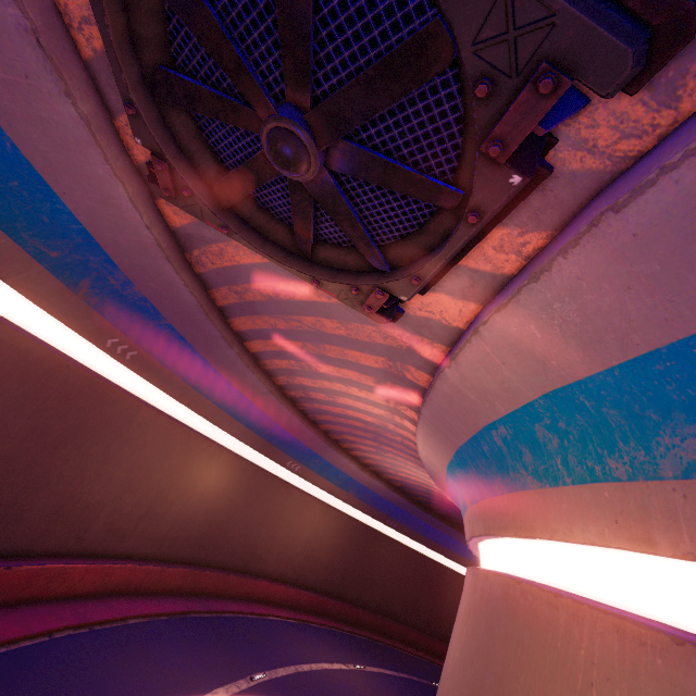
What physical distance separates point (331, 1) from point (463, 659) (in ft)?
43.3

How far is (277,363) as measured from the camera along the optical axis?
16.3 meters

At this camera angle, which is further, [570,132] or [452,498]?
[452,498]

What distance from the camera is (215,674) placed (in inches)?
551

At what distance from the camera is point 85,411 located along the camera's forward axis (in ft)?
41.8

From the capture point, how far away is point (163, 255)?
950 centimetres

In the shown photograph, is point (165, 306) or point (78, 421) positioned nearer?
point (165, 306)

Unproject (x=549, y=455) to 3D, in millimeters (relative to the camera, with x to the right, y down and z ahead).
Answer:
(3763, 1998, 6492)

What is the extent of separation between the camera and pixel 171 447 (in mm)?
17250

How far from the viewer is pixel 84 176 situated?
7.29m

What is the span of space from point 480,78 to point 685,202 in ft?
7.30

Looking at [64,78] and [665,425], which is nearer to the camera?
[665,425]

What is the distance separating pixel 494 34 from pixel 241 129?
399cm

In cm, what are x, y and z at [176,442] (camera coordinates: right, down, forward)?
(-861, 473, 1748)

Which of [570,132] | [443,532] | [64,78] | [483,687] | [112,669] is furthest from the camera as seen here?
[443,532]

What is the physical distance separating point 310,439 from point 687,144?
2305 centimetres

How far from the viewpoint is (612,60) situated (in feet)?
8.77

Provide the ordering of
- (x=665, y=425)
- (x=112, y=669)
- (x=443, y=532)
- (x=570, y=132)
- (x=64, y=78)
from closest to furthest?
(x=570, y=132), (x=665, y=425), (x=64, y=78), (x=112, y=669), (x=443, y=532)

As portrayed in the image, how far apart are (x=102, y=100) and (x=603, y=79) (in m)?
7.76

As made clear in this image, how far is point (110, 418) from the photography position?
13.8 metres

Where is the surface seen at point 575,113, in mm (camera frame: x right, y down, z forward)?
(2476, -2546, 3781)

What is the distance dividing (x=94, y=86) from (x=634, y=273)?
876 centimetres

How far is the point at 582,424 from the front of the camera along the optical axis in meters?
5.59
